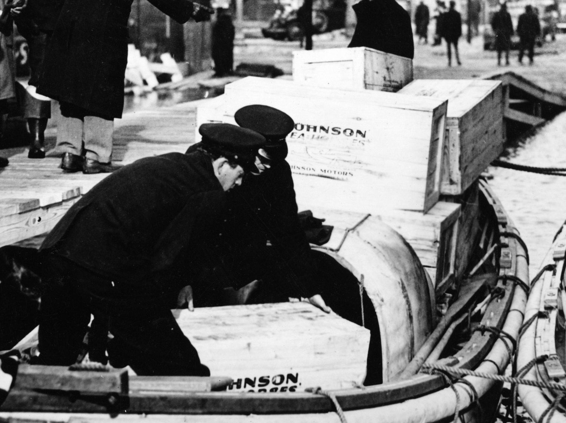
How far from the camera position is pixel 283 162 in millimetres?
5012

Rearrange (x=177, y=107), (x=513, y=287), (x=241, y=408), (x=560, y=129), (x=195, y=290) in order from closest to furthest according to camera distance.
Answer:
(x=241, y=408)
(x=195, y=290)
(x=513, y=287)
(x=177, y=107)
(x=560, y=129)

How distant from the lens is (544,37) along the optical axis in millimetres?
30181

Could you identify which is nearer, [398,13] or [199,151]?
[199,151]

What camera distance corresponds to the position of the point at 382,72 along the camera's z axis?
6927mm

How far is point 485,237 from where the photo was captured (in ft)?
26.7

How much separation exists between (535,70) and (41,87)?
19.9m

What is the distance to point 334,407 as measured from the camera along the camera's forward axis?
3.95 metres

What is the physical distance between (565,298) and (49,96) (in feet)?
10.4

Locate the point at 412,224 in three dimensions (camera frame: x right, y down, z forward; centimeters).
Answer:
(73, 7, 590)

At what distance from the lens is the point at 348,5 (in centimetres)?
2584

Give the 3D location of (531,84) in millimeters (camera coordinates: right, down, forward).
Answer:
(3667, -1881, 15574)

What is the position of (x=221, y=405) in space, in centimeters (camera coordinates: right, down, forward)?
(-21, 67, 364)

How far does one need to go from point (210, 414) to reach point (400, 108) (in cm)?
271

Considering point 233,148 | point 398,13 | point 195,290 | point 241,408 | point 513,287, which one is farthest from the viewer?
point 398,13

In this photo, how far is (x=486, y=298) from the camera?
6.50 m

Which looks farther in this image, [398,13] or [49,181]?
[398,13]

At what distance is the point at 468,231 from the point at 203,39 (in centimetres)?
961

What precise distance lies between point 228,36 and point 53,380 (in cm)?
1310

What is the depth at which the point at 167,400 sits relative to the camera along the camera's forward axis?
3550 mm

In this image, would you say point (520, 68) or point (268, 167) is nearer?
point (268, 167)

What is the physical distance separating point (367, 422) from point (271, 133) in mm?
1710

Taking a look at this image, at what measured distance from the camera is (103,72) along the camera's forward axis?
20.3ft
